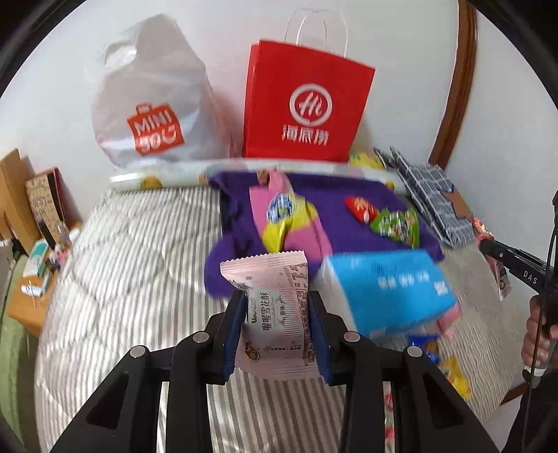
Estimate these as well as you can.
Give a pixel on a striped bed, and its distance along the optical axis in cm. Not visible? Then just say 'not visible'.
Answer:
column 132, row 244, 24.3 centimetres
